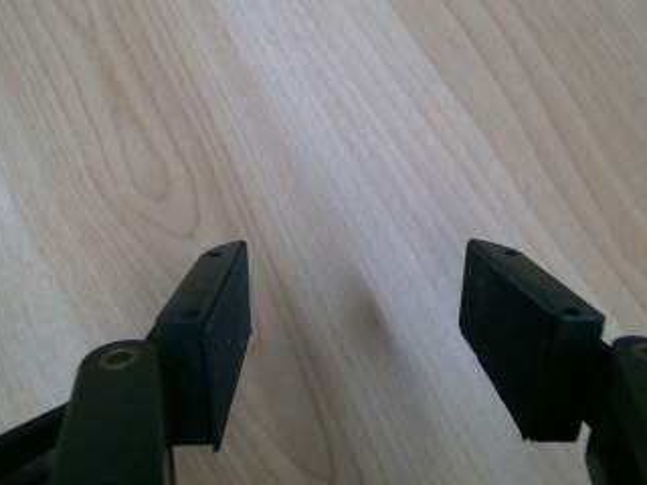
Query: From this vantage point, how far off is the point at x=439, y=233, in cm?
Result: 14.1 cm
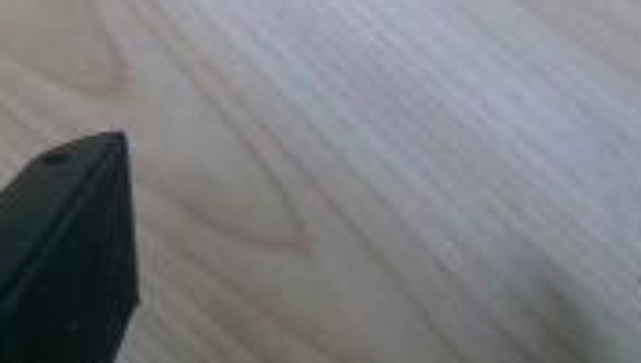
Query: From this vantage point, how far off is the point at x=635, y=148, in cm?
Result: 12.9 cm
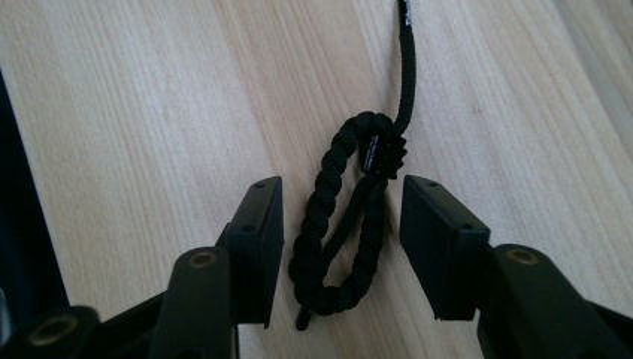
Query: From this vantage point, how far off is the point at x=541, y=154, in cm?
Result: 11.5 cm
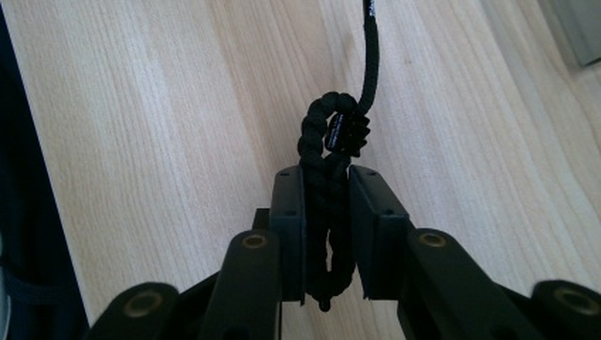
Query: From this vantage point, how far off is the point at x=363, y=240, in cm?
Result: 8.2 cm
